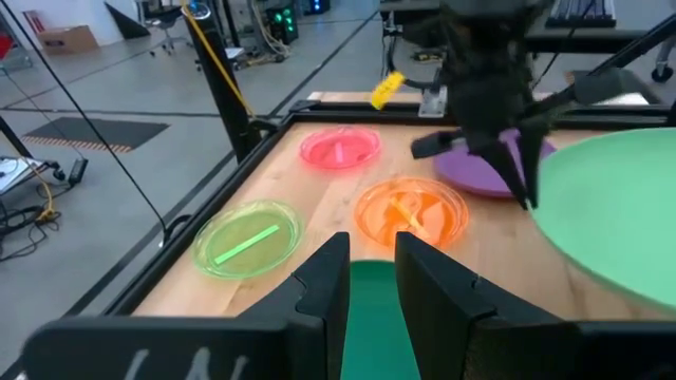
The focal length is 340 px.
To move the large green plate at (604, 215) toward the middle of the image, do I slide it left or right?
Left

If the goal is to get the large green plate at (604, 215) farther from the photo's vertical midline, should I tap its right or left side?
Left

